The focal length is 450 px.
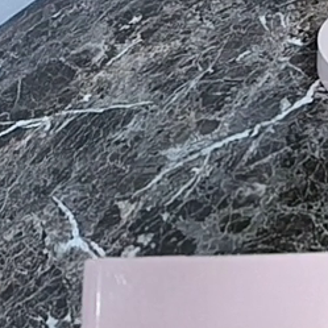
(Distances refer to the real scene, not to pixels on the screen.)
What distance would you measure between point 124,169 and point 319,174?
13.7 centimetres

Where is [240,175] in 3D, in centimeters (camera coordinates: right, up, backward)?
(5.1, -0.8, -29.7)

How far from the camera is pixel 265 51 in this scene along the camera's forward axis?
36.4 centimetres

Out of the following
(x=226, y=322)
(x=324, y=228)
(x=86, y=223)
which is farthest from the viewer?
(x=86, y=223)

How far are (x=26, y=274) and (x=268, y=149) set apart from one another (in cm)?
18.7

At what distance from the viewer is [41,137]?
1.223 ft

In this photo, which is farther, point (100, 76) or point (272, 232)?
point (100, 76)

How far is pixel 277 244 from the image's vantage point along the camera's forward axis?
0.260 m

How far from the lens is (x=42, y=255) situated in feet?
0.993

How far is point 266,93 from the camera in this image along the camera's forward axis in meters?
0.335

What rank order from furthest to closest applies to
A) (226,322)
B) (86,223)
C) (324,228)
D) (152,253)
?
(86,223)
(152,253)
(324,228)
(226,322)

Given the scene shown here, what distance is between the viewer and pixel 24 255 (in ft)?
1.005

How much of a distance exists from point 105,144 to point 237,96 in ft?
0.350

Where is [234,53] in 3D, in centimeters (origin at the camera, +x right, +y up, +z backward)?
(5.8, 9.4, -37.3)

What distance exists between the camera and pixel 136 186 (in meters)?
0.315

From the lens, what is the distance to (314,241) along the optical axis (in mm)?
255

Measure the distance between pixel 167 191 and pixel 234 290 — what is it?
8.87 inches

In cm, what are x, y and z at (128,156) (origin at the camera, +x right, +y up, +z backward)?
(-2.6, 0.6, -33.4)

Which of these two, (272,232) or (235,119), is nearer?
(272,232)

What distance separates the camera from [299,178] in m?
0.283

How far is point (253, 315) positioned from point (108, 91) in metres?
0.325

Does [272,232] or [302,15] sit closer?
[272,232]

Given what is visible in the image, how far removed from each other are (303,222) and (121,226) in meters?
0.118
